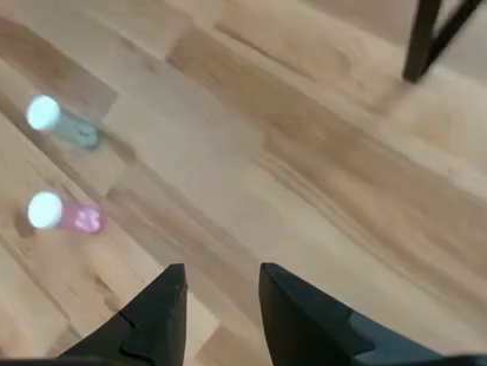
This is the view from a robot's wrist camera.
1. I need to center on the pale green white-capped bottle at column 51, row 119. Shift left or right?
Left.
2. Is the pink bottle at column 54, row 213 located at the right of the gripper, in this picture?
No.
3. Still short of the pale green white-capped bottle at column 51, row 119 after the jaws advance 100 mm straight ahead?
Yes.
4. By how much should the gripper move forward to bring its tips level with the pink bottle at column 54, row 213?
156 mm.
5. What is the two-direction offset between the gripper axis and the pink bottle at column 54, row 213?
107 mm left, then 39 mm down.
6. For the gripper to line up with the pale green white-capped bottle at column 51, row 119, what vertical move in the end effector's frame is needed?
20 mm up.
